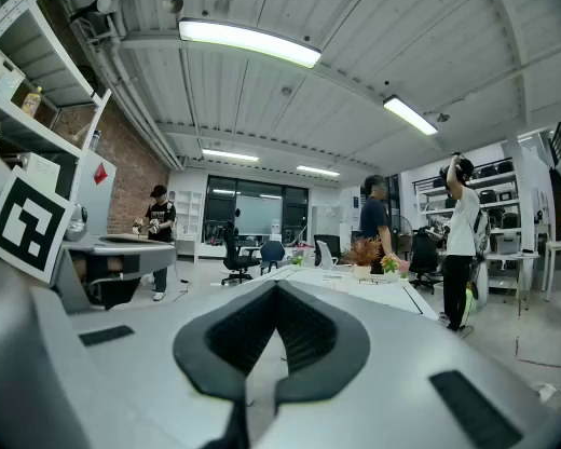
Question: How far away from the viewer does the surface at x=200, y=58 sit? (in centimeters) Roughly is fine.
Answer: 118 cm

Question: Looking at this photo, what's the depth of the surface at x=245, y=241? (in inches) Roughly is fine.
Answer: 189 in

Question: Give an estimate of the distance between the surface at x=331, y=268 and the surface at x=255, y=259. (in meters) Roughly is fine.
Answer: 1.29 m

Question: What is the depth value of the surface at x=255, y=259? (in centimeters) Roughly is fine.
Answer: 280 cm

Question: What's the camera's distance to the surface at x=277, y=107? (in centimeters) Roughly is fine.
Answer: 209 cm

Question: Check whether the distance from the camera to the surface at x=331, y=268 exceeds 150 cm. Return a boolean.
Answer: True

